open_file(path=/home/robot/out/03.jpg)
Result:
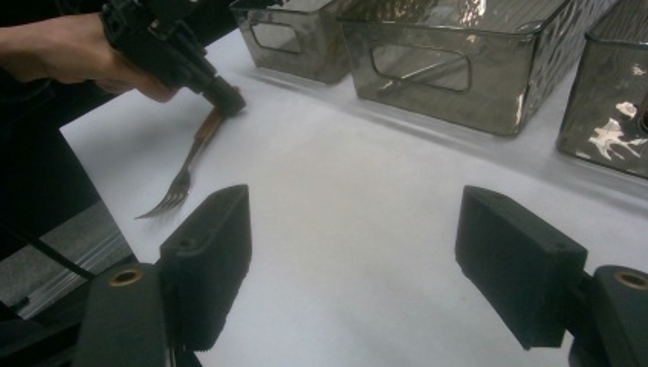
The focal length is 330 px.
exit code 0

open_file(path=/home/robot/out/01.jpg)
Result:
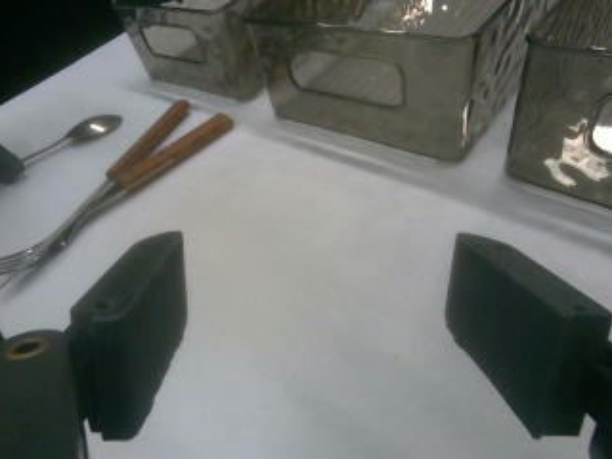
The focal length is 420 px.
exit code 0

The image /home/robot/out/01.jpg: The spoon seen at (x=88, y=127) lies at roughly 36.7 centimeters from the camera.
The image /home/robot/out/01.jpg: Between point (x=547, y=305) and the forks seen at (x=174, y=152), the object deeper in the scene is the forks seen at (x=174, y=152).
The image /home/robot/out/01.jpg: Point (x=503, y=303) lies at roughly 8.3 centimeters from the camera.
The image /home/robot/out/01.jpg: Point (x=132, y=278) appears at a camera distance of 7.4 centimeters.
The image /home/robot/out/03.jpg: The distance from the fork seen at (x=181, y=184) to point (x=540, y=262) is 28.3 centimeters.
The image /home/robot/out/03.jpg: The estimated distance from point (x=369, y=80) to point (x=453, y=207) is 14.1 centimeters.
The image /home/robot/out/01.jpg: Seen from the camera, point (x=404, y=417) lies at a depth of 16.4 centimeters.
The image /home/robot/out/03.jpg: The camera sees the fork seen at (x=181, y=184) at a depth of 29.3 centimeters.
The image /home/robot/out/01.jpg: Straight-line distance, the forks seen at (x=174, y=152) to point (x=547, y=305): 27.8 centimeters.
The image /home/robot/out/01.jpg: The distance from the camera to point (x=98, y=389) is 6.5 centimeters.
